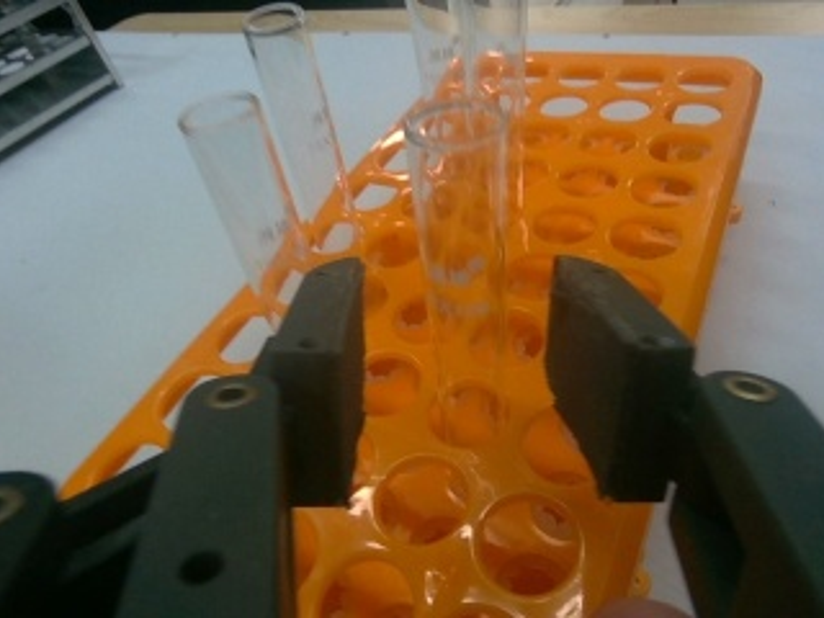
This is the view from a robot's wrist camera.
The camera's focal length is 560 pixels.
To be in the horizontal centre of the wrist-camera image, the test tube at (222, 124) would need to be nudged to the right.
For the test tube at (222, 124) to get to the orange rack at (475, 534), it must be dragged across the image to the right.
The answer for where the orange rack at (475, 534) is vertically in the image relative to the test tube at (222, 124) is down.
